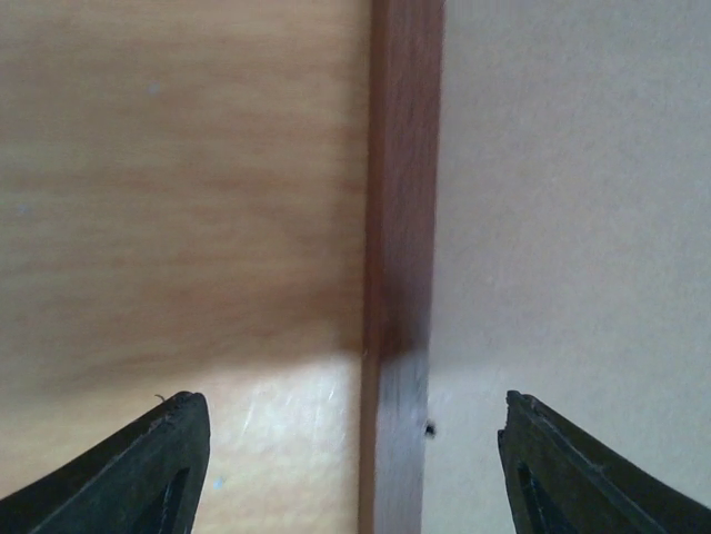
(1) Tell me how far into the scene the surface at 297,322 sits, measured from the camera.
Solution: 125 millimeters
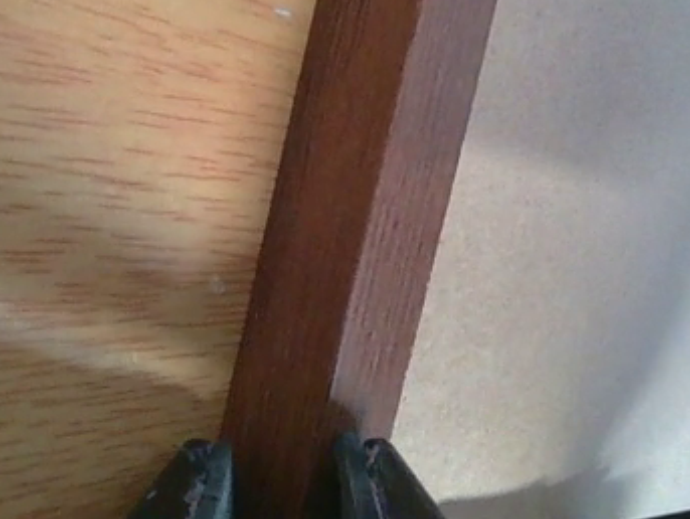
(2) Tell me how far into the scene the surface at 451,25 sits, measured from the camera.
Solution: 87 millimeters
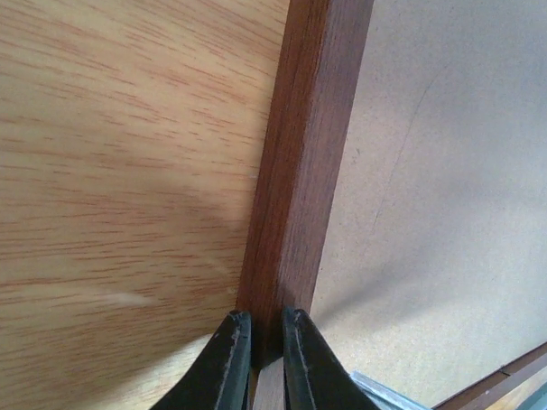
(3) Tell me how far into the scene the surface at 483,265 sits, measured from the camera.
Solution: 188 millimeters
